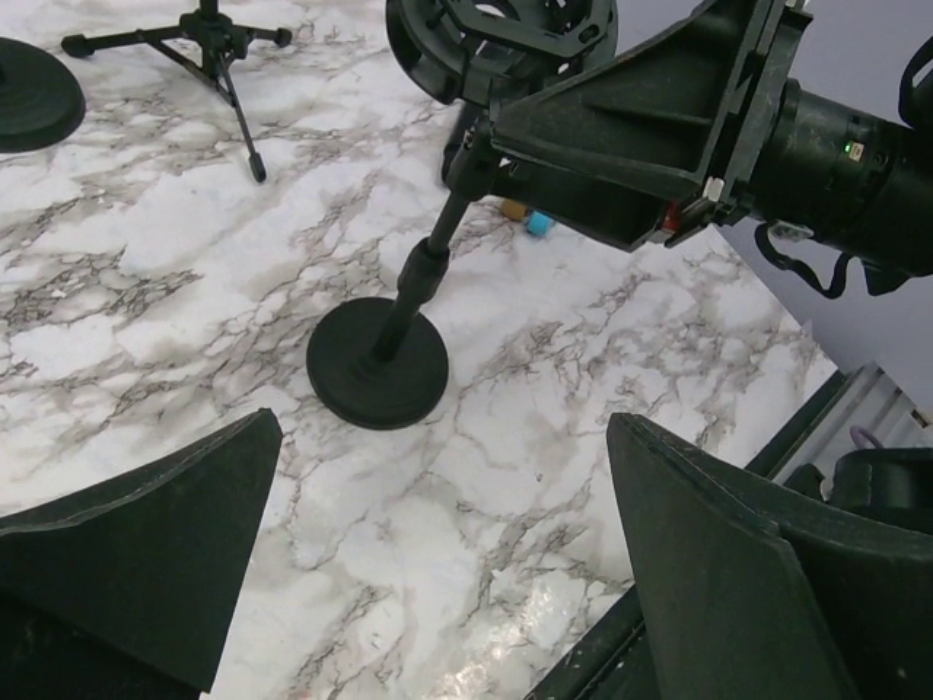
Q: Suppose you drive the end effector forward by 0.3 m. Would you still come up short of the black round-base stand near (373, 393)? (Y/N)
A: N.
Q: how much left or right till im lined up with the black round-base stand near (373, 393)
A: Something like 0.06 m left.
